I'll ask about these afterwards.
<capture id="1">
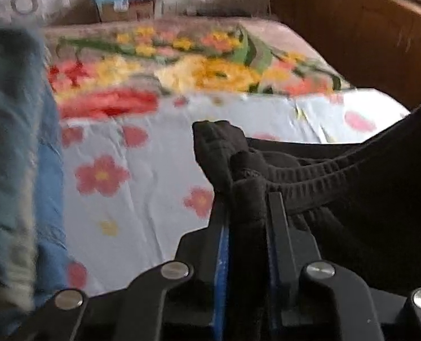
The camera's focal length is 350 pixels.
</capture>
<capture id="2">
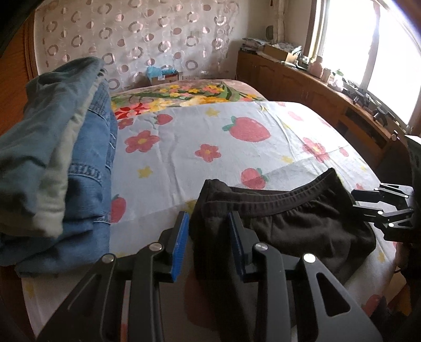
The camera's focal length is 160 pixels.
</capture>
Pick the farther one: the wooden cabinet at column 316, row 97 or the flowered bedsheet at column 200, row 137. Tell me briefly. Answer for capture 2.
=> The wooden cabinet is more distant.
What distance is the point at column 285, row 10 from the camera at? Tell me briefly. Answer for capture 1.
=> Around 78.7 inches.
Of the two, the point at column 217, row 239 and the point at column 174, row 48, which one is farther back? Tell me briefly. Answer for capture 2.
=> The point at column 174, row 48.
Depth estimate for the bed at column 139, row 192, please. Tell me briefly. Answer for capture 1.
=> Looks like 12.9 inches.
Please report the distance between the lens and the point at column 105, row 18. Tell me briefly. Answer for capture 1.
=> Approximately 63.6 inches.
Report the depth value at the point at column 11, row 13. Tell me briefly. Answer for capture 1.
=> Looks like 61.1 inches.
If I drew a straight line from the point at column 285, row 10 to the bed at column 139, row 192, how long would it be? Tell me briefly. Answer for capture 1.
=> I'd say 80.4 inches.
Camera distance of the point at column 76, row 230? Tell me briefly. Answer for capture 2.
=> Approximately 3.4 inches.
